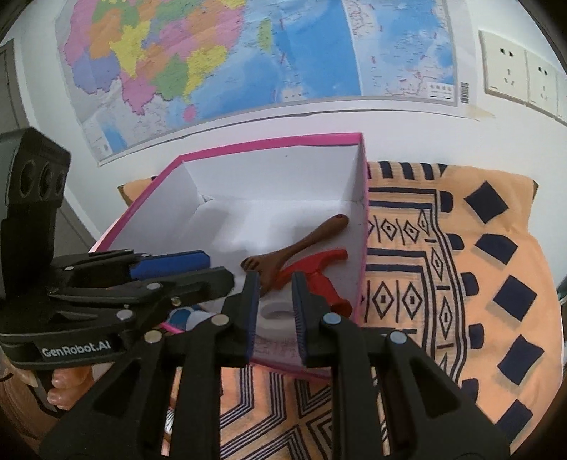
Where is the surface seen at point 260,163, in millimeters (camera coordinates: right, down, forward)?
(-32, -93, 297)

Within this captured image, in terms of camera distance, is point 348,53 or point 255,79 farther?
point 255,79

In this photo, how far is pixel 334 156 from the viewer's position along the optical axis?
0.836 feet

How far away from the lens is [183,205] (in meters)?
0.35

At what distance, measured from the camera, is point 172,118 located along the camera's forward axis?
0.33 m

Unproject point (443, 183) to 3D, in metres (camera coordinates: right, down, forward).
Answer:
(0.214, -0.059, 0.229)

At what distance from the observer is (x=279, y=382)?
0.17 m

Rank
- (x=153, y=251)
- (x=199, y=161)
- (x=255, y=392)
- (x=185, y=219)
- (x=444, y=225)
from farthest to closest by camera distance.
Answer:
(x=185, y=219), (x=199, y=161), (x=153, y=251), (x=444, y=225), (x=255, y=392)

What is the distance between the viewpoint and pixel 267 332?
0.18 metres

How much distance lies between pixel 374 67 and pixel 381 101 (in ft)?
0.15

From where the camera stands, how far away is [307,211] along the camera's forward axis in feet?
1.02

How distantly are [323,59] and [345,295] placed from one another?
0.27 meters

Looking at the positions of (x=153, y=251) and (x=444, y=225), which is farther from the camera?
(x=153, y=251)

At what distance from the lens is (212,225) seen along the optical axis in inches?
13.38

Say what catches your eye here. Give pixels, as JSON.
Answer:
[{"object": "orange cloth", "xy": [462, 283]}]

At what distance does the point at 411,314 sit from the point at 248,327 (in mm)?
182

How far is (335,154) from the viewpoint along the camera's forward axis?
9.95 inches

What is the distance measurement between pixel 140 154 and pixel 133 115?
105mm
